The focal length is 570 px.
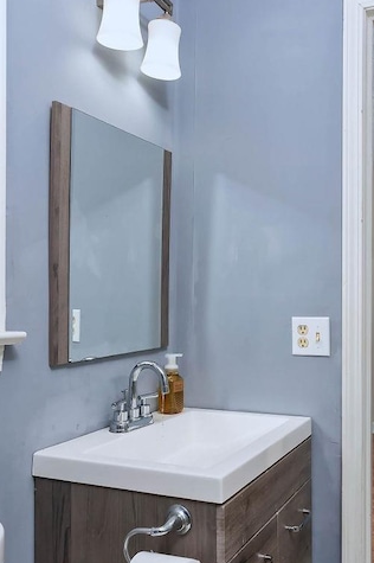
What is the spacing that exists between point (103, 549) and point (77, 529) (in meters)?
0.08

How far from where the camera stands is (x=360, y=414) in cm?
156

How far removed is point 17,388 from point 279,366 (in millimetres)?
777

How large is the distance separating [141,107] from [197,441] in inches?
39.0

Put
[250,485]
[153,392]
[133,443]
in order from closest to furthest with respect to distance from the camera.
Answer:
1. [250,485]
2. [133,443]
3. [153,392]

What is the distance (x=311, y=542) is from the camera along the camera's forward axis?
159 centimetres

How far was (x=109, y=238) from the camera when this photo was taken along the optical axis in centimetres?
158

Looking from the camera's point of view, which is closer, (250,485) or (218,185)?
(250,485)

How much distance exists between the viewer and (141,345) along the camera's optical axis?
1698 millimetres

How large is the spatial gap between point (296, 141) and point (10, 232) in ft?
2.92

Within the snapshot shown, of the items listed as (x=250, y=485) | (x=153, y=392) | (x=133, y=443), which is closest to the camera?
(x=250, y=485)

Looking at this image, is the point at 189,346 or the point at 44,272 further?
the point at 189,346

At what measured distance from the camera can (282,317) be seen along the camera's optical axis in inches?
67.3

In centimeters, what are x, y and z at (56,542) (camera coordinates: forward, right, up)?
(124, -28, -56)

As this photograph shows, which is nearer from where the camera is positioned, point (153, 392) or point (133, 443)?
point (133, 443)

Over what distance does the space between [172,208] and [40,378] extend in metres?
0.78

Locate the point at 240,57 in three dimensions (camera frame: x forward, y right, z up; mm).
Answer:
(1838, 174, 692)

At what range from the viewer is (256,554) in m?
1.17

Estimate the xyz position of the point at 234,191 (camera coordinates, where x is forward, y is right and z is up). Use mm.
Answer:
(1816, 155, 277)

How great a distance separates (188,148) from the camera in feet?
6.27

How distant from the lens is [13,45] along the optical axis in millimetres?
1305

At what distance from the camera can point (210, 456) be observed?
1505mm

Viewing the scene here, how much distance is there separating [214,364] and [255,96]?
0.84m
